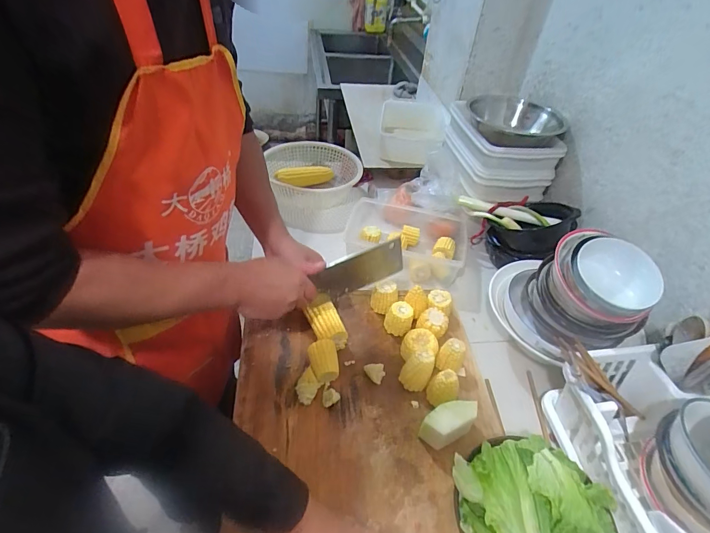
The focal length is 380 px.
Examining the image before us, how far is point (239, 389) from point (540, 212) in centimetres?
81.2

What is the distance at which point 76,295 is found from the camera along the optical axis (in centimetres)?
39.9

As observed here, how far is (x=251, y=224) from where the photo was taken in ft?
2.700

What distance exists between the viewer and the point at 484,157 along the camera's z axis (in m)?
0.942

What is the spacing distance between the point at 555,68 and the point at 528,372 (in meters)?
0.772

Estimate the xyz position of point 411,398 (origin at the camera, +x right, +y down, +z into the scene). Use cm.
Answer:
(10.2, 23.8, 68.1)

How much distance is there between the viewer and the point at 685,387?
0.607 metres

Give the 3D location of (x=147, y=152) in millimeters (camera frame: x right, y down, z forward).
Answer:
(-240, -132, 448)

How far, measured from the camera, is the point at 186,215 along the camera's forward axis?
21.03 inches

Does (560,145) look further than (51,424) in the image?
Yes

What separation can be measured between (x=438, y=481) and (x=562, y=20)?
1.055 m

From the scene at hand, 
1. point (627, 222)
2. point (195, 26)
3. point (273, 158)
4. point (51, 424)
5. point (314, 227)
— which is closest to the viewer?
point (51, 424)

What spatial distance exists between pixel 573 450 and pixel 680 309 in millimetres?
325

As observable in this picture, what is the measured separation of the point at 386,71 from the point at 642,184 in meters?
2.188

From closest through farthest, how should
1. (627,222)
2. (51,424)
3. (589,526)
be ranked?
1. (51,424)
2. (589,526)
3. (627,222)

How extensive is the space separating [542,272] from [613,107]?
38.1cm

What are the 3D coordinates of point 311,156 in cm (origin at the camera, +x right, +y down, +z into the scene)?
(-15.1, -38.2, 133.9)

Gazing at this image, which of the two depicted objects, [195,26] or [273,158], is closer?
[195,26]

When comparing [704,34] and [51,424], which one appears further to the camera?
[704,34]

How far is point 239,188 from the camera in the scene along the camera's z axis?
815 mm

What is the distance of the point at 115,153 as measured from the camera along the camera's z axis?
431 mm

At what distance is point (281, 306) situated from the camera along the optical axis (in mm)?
594

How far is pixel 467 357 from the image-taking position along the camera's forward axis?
2.435 feet
